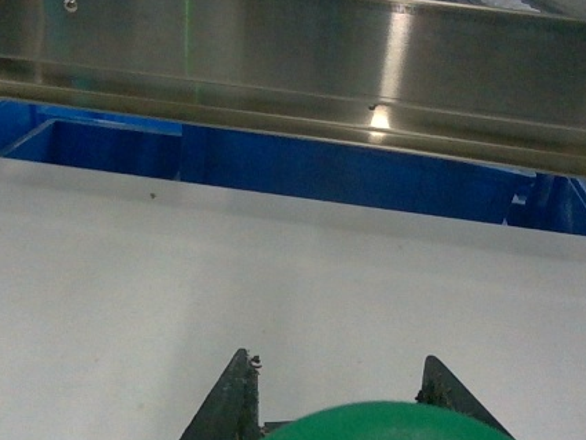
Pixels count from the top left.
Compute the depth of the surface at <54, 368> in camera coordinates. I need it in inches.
It's roughly 12.4 in from the lens.

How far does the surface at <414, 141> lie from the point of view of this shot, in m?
About 0.393 m.

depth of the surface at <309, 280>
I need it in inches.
I'd estimate 15.4 in.

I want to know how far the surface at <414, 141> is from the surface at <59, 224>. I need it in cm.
Close to 27.1 cm.

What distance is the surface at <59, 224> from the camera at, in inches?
16.5 in.

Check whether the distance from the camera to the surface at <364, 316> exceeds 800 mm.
no

